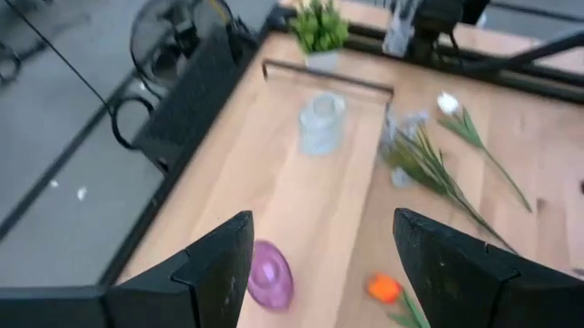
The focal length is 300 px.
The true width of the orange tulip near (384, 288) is 47 mm.
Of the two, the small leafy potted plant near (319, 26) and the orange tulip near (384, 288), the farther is the small leafy potted plant.
